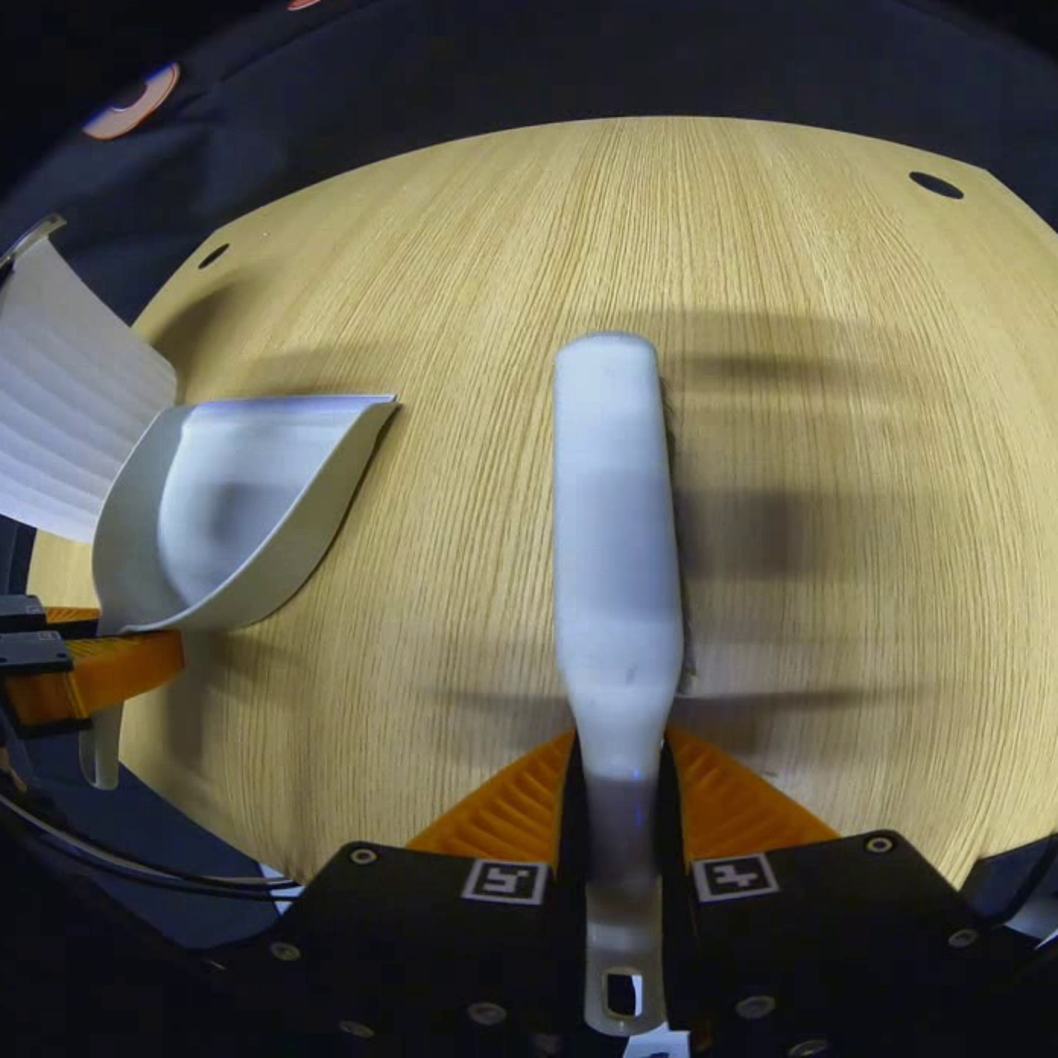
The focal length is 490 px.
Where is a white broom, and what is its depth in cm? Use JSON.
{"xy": [616, 526], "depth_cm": 11.7}
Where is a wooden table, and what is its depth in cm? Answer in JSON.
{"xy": [920, 496], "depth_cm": 15.4}
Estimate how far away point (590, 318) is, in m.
0.204
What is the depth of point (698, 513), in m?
0.167
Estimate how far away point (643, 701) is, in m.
0.105
